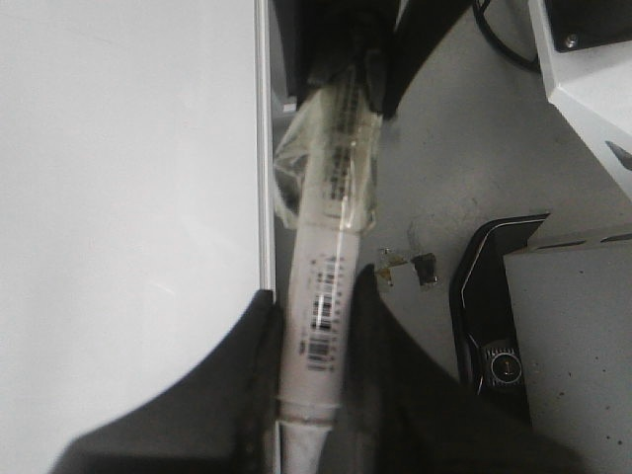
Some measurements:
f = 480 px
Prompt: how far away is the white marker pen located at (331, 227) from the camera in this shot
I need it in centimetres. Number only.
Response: 11.0

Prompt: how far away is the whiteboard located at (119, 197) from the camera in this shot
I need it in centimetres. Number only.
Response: 34.4

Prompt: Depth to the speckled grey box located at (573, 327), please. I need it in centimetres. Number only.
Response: 65.6

